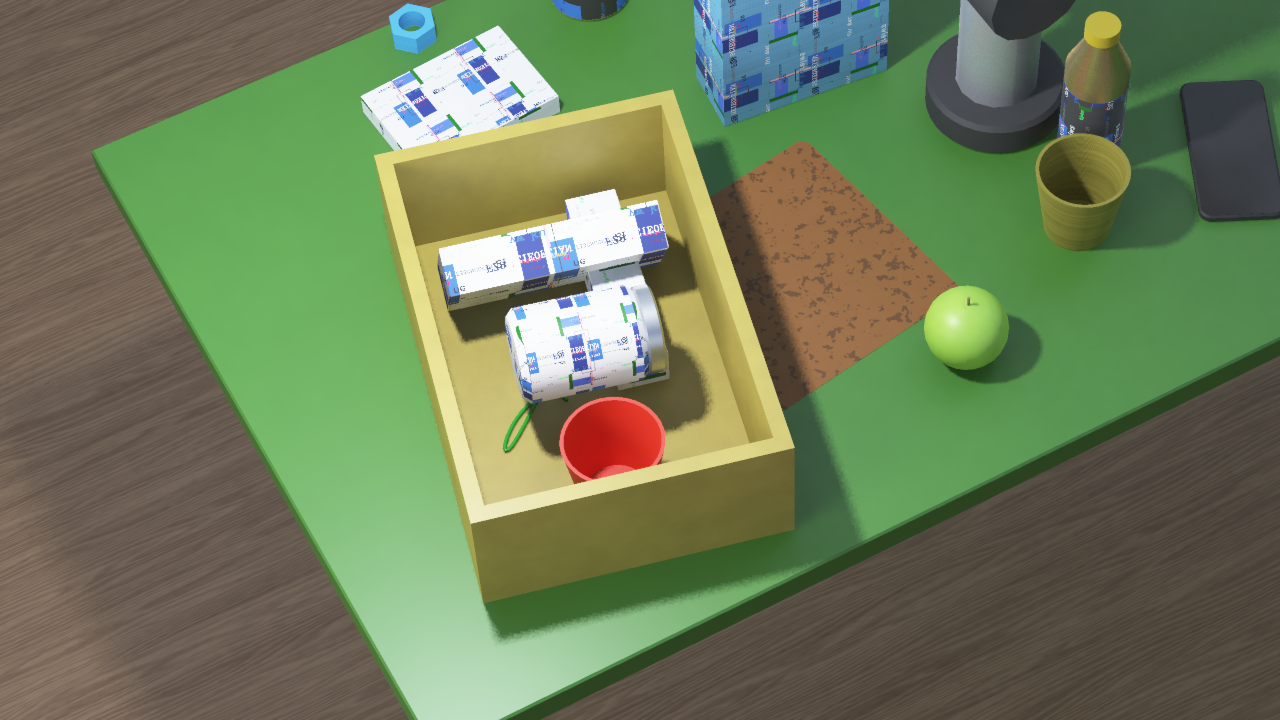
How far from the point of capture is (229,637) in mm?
3465

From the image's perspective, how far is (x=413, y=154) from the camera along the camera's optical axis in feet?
8.646

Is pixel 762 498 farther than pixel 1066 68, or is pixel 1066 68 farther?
pixel 1066 68

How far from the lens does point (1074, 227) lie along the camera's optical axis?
2662 mm

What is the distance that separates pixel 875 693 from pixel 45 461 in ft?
3.268

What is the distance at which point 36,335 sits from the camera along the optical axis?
371.6cm

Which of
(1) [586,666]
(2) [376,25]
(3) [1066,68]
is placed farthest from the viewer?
(2) [376,25]

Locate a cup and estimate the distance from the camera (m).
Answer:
[611, 439], 2.560 m

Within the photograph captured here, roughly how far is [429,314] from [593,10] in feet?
1.458

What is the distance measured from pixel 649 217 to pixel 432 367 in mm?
243

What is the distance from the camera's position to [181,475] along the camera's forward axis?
3.592 metres

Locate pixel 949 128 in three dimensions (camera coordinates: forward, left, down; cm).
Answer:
(276.0, -27.3, -20.4)

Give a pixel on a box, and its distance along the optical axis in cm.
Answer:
(550,255), 261.1 cm

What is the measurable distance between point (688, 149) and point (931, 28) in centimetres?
34.1

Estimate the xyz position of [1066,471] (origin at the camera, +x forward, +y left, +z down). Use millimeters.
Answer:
(3547, -483, 126)

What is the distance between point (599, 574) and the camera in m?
2.528

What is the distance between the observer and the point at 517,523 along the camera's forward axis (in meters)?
2.437

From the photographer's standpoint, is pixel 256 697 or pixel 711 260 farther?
pixel 256 697

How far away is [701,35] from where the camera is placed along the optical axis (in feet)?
9.050
